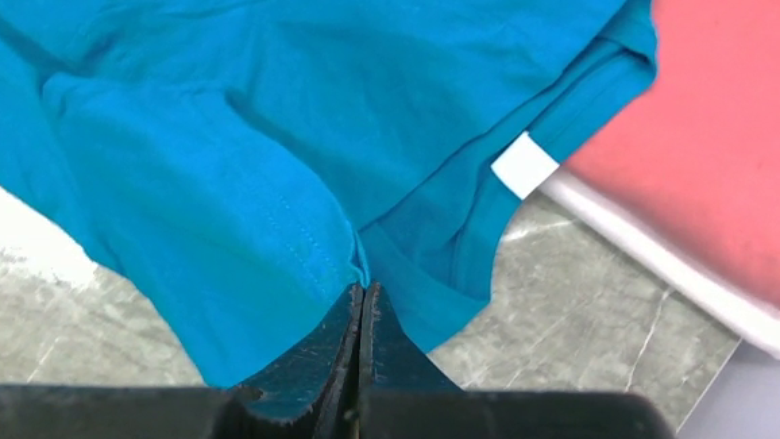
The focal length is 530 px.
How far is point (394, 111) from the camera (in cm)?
26.6
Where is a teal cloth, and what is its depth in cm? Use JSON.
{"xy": [261, 107], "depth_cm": 27.8}
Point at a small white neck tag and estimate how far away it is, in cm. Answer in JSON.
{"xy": [525, 164], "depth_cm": 25.7}
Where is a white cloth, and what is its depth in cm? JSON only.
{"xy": [768, 328], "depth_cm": 30.6}
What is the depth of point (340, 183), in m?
0.28
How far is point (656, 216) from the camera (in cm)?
27.0
